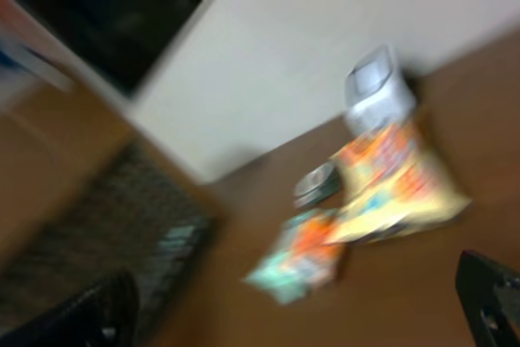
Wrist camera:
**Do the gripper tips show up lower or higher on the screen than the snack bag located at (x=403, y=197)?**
lower

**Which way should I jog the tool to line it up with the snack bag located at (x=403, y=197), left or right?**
right

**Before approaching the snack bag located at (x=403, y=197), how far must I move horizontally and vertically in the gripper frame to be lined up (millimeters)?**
108 mm right, 74 mm down

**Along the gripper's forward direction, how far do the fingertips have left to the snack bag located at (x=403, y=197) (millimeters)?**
189 mm

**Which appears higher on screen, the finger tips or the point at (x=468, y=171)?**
the point at (x=468, y=171)

